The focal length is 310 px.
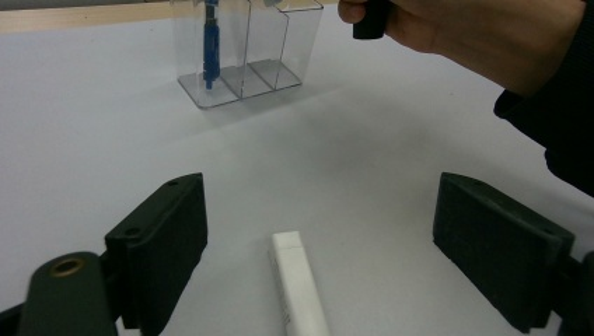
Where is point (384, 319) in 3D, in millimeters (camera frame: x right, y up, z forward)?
(56, -97, 193)

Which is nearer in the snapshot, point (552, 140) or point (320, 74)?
point (552, 140)

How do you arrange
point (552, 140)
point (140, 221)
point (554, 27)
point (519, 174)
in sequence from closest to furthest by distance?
point (140, 221) → point (554, 27) → point (552, 140) → point (519, 174)

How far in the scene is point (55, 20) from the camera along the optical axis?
0.371m

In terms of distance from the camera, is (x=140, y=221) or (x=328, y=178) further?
(x=328, y=178)

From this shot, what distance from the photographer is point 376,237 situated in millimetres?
233

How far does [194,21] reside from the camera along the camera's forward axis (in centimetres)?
23.1

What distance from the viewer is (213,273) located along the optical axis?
7.46 inches

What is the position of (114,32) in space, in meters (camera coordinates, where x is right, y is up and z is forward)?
(-0.208, 0.154, 0.343)

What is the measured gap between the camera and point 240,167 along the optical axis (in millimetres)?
251

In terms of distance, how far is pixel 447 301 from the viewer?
0.210m

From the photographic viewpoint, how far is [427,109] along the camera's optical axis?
1.223 ft

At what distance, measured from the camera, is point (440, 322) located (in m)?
0.199

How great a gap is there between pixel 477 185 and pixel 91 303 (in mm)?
94

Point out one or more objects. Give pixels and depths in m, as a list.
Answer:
- organiser [241,53]: 0.266 m
- white marker [297,279]: 0.177 m
- blue pen [209,42]: 0.242 m

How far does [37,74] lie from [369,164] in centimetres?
31.3

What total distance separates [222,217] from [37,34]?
0.956 feet
